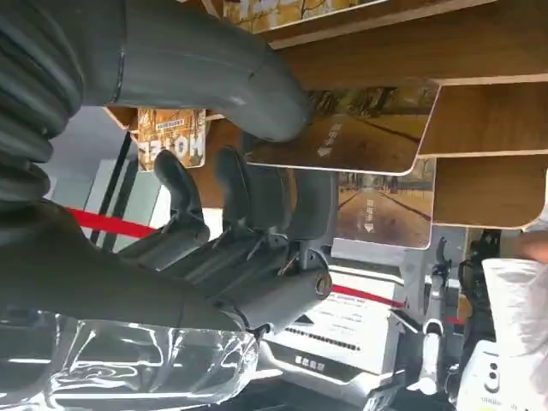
viewer distance to the rack near 485,106 (mm): 125
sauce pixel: Not in this picture
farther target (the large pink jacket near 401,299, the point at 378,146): Not in the image
